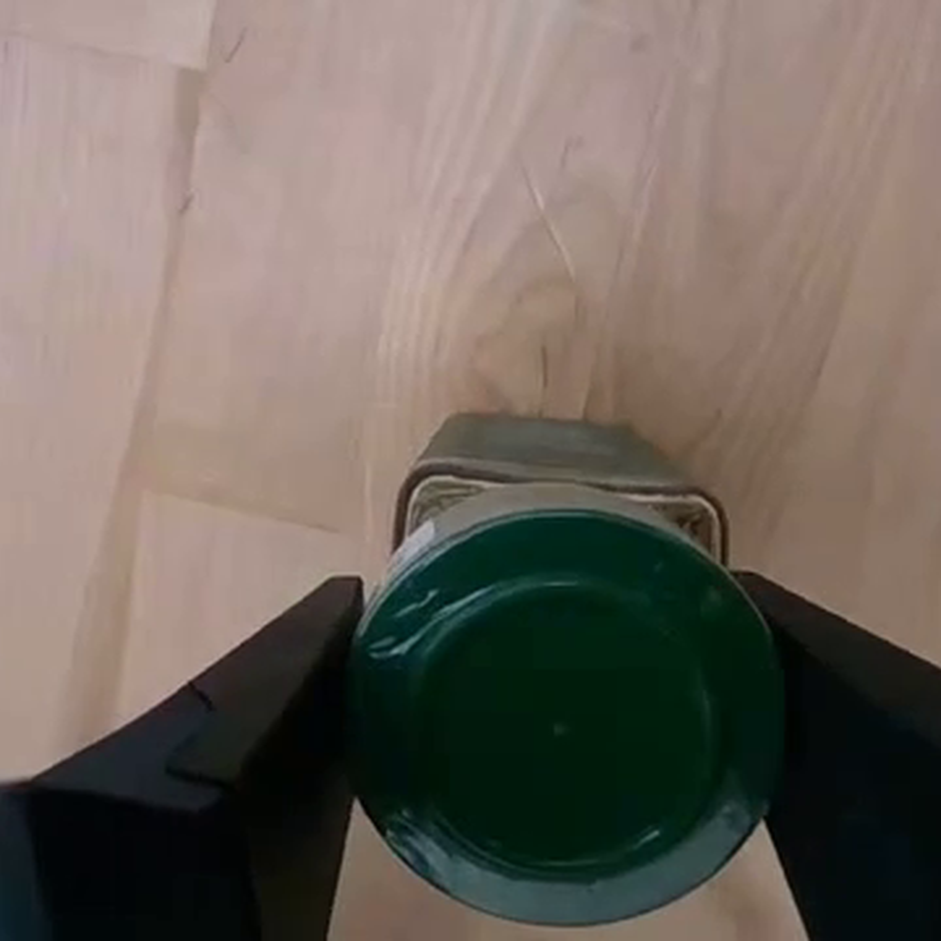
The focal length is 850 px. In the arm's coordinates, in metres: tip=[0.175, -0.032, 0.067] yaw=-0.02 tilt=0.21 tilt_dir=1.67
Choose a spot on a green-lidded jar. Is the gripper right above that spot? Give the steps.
Green-lidded jar: pixel (568, 670)
Going straight down, the gripper lands at: (534, 626)
Gap right in the picture ≈ 0.002 m
Gap up in the picture ≈ 0.006 m (measured parallel to the ground, though from here the point appears below the landing spot)
Picture right, in the arm's axes = (cos(yaw), sin(yaw)) = (cos(-0.02), sin(-0.02)) = (1.000, -0.020)
Picture up, in the arm's axes = (-sin(yaw), cos(yaw)) = (0.020, 1.000)
Move = gap right × picture right + gap up × picture up = 0.002 × (1.000, -0.020) + 0.006 × (0.020, 1.000) = (0.002, 0.006) m
Target = tip + move = (0.175, -0.032) + (0.002, 0.006) = (0.177, -0.026) m
Distance to move = √(0.002² + 0.006²) = 0.006 m
Lined up (within 0.02 m)? 0.006 < 0.02, so yes
